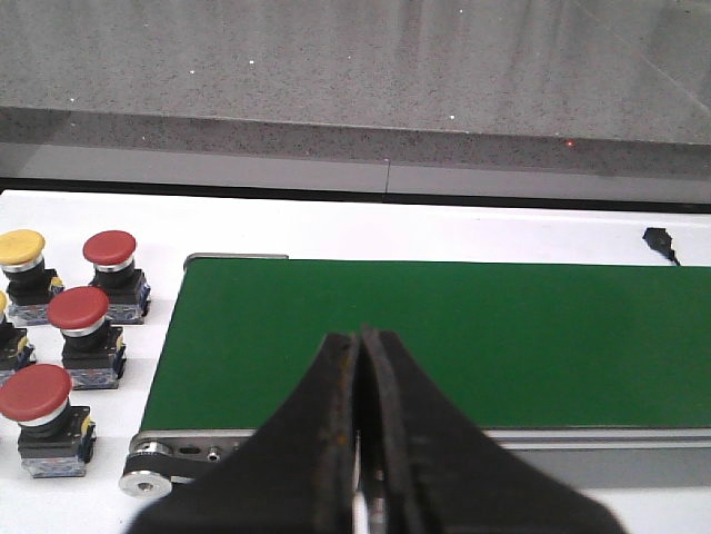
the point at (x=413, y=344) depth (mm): 372
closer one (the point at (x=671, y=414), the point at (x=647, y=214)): point at (x=671, y=414)
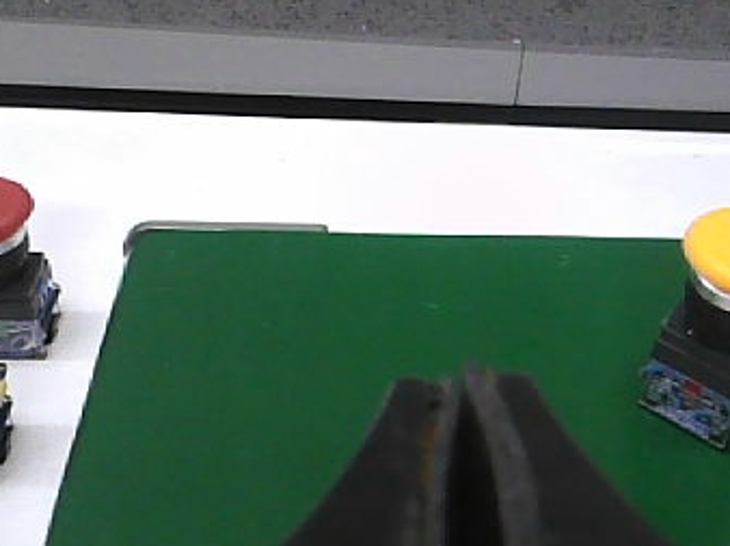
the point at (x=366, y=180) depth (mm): 572
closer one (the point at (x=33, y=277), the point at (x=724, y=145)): point at (x=33, y=277)
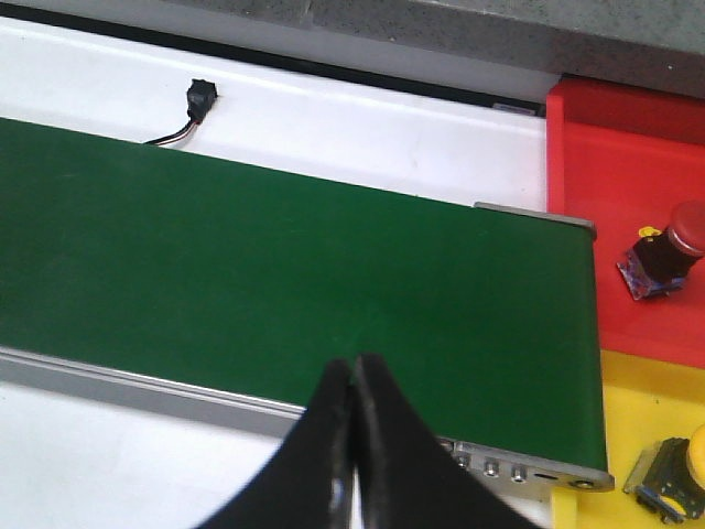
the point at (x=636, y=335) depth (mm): 382
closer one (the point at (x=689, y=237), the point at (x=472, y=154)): point at (x=689, y=237)
